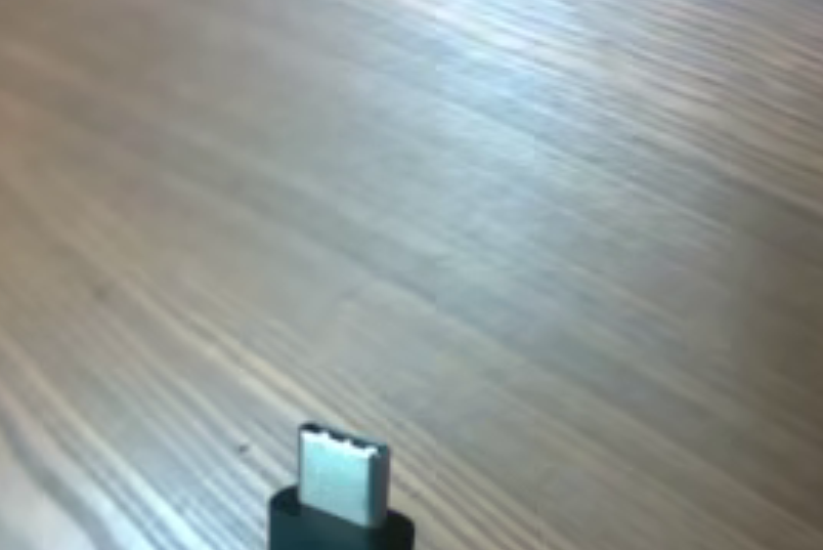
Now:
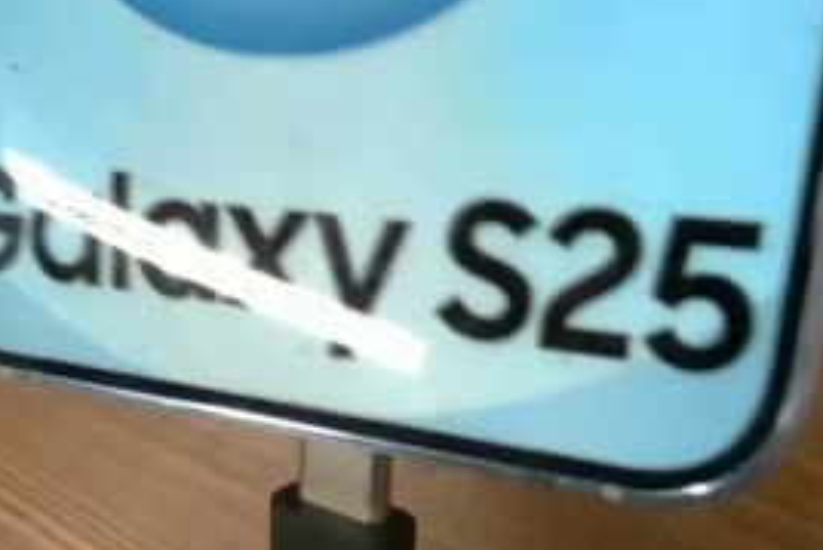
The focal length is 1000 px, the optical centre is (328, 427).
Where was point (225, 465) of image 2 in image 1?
[440, 295]
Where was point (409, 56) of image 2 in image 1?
out of view
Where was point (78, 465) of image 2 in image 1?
[274, 288]
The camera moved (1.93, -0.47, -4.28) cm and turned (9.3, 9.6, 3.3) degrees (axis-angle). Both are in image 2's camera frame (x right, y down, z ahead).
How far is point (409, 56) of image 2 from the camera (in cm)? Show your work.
In image 1: out of view, so can't triangulate
Depth ≈ 7.1 cm
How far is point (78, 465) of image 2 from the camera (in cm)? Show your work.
In image 1: (274, 288)
Lens distortion: small
Without the rotation = (274, 288) rotated by (-9.3, -9.6, -3.3) degrees = (100, 458)
Shift in x = 100 - 78 = 22 px
Pixels from centre = 100 - 328 = -228 px
Depth = (focal length * move right - pixels from centre * move ahead) / shift = (1000 * 1.93 - (-228) * (-4.28)) / 22 = (1930 - 975.84) / 22 = 954.16 / 22 = 43.4 cm
